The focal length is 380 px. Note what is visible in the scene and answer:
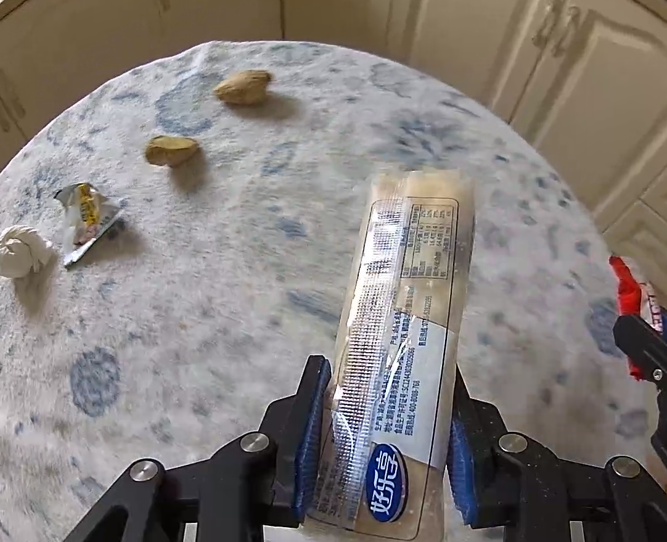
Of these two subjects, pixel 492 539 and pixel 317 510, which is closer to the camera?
pixel 317 510

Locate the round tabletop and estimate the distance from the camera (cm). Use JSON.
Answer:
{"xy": [206, 385], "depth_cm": 17.8}

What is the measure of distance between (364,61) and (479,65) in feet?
2.258

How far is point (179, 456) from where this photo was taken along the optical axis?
0.162m

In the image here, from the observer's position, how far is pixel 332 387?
97 mm

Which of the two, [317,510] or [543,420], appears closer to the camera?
[317,510]

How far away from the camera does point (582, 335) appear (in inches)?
7.36

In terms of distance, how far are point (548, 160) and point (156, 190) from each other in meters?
0.967

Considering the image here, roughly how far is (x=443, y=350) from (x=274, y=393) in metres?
0.110

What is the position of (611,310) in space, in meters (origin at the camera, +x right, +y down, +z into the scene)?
(0.173, 0.025, 0.193)

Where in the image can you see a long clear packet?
(410,329)

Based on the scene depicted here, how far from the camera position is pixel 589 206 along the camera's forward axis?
2.889ft

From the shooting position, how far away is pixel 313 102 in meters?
0.267

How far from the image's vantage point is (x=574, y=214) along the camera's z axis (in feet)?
0.738

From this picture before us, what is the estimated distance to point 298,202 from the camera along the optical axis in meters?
0.226

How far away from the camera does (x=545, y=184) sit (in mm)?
236

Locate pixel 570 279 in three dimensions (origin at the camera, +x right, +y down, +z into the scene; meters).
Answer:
(0.145, 0.005, 0.203)

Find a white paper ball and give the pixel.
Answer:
[23, 250]

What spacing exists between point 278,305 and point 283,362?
30 millimetres

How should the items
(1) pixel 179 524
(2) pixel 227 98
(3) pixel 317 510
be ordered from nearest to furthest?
(1) pixel 179 524, (3) pixel 317 510, (2) pixel 227 98

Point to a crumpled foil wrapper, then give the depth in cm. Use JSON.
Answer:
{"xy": [89, 213], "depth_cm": 21.1}
